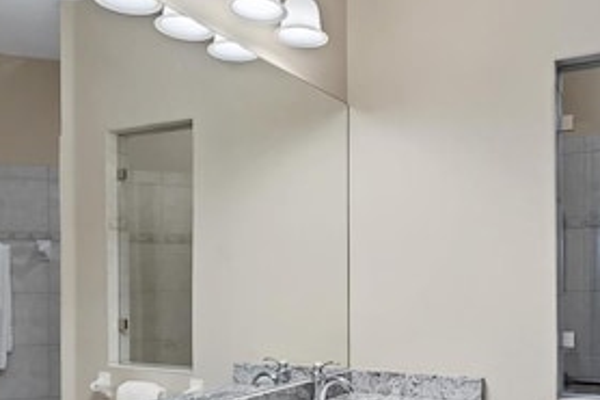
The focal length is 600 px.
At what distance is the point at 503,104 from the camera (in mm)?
2075

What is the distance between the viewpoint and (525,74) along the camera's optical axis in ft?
6.71

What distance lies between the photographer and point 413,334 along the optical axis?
7.07ft

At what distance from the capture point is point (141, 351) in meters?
1.67

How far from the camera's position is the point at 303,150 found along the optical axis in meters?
2.30

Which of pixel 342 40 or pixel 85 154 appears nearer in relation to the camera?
pixel 85 154

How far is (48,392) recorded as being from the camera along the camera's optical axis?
1.41 metres

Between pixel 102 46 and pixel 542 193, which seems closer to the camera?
pixel 102 46

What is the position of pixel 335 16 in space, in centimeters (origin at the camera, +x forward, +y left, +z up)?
(247, -16, 69)

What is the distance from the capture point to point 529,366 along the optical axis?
1884mm

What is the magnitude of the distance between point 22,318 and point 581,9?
1.84 m

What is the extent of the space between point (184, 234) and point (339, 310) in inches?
28.0

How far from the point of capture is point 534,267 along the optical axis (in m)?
1.92

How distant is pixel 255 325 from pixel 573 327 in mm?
1084

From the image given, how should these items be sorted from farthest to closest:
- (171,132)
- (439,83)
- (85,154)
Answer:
(439,83) > (171,132) > (85,154)

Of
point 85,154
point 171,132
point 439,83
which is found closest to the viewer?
point 85,154

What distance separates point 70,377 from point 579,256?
1.56 meters

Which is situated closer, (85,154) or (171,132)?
(85,154)

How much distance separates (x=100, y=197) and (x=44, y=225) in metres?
0.18

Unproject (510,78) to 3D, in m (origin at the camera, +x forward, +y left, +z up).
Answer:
(2.08, -0.74, 0.42)

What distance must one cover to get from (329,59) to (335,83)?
0.29 feet

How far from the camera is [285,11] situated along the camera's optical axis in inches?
85.0

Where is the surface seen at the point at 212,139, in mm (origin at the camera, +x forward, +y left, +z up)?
(1989, 244, 171)
